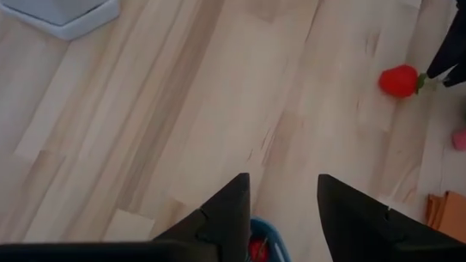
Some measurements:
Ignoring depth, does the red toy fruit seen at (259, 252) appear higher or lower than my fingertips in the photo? lower
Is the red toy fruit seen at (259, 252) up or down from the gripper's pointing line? down
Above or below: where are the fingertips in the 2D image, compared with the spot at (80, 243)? above
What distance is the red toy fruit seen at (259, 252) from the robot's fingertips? about 7.3 in
